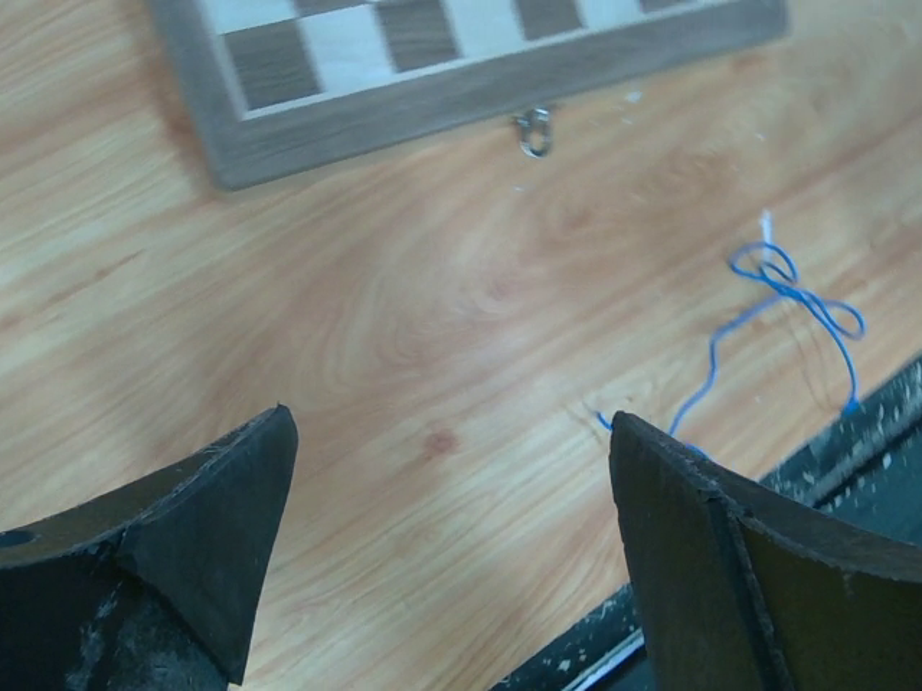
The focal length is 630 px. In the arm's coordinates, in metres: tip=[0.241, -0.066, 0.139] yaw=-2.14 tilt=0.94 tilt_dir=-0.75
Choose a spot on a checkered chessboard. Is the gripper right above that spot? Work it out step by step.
Checkered chessboard: pixel (314, 51)
Spot straight below the gripper: (378, 396)
Gap right in the picture ≈ -0.031 m
Gap up in the picture ≈ 0.138 m
Picture right, in the arm's axes = (cos(yaw), sin(yaw)) = (cos(-2.14), sin(-2.14)) = (-0.539, -0.842)
Picture up, in the arm's axes = (-sin(yaw), cos(yaw)) = (0.842, -0.539)
Move = gap right × picture right + gap up × picture up = -0.031 × (-0.539, -0.842) + 0.138 × (0.842, -0.539) = (0.133, -0.048) m
Goal = tip + move = (0.241, -0.066) + (0.133, -0.048) = (0.374, -0.114) m
Distance to move = √(0.133² + (-0.048)²) = 0.141 m
Lined up (within 0.02 m)? 0.141 ≥ 0.02, so no
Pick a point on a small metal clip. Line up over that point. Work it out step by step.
Small metal clip: pixel (535, 121)
Spot straight below the gripper: (378, 396)
Gap right in the picture ≈ 0.072 m
Gap up in the picture ≈ 0.131 m
Picture right, in the arm's axes = (cos(yaw), sin(yaw)) = (cos(-2.14), sin(-2.14)) = (-0.539, -0.842)
Picture up, in the arm's axes = (-sin(yaw), cos(yaw)) = (0.842, -0.539)
Move = gap right × picture right + gap up × picture up = 0.072 × (-0.539, -0.842) + 0.131 × (0.842, -0.539) = (0.071, -0.131) m
Goal = tip + move = (0.241, -0.066) + (0.071, -0.131) = (0.312, -0.197) m
Distance to move = √(0.071² + (-0.131)²) = 0.149 m
Lined up to begin with (within 0.02 m)? 0.149 ≥ 0.02, so no
